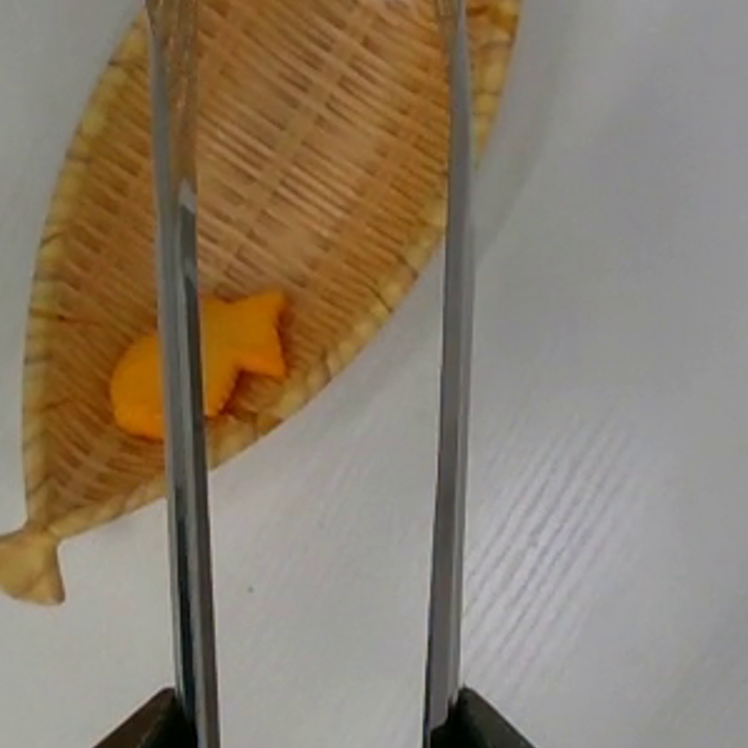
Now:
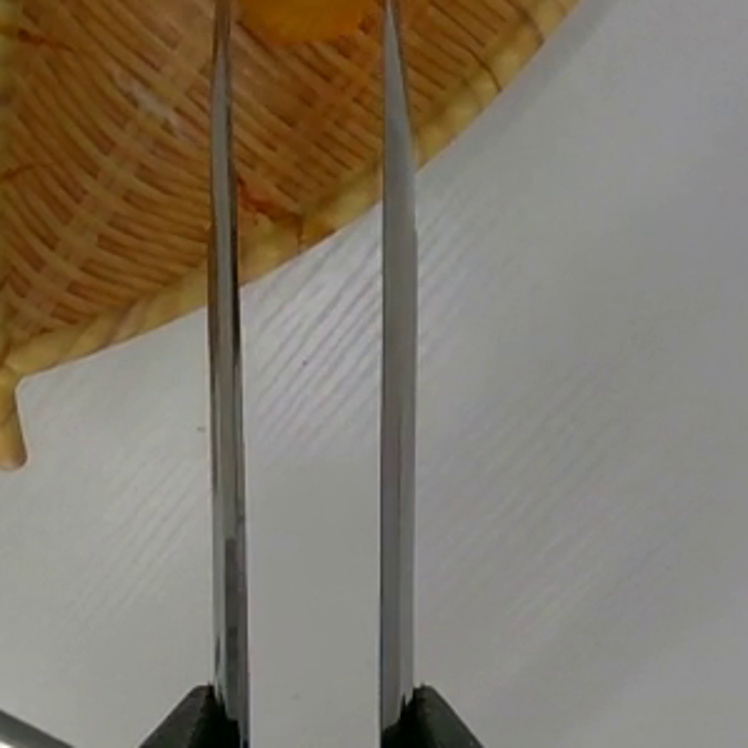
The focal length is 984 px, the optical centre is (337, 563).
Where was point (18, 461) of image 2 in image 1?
[58, 599]
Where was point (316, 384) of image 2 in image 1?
[316, 545]
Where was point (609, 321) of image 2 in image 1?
[554, 470]
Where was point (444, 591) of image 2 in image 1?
hidden
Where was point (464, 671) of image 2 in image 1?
out of view
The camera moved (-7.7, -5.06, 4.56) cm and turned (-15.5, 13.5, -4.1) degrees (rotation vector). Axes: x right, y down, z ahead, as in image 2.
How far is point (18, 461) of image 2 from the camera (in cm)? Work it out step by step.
Same point in image 1: (58, 599)
Lens distortion: small
Corrected for the turn = (58, 599) rotated by (15.5, -13.5, 4.1) degrees = (-223, 284)
Parallax in x = -223 - 18 = -241 px
Pixels from centre = -223 - 337 = -560 px
Depth = (focal length · move right - pixels from centre · move ahead) / parallax = (984 · (-7.7) - (-560) · 4.56) / (-241) = (-7576.8 - (-2553.6)) / (-241) = -5023.2 / (-241) = 20.8 cm
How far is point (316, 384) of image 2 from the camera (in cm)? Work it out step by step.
Same point in image 1: (316, 545)
Lens distortion: small
Corrected for the turn = (316, 545) rotated by (15.5, -13.5, 4.1) degrees = (82, 254)
Parallax in x = 82 - 316 = -234 px
Pixels from centre = 82 - 337 = -255 px
Depth = (focal length · move right - pixels from centre · move ahead) / parallax = (984 · (-7.7) - (-255) · 4.56) / (-234) = (-7576.8 - (-1162.8)) / (-234) = -6414 / (-234) = 27.4 cm
